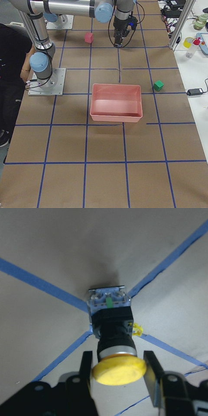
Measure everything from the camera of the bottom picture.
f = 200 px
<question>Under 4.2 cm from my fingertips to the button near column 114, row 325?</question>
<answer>yes</answer>
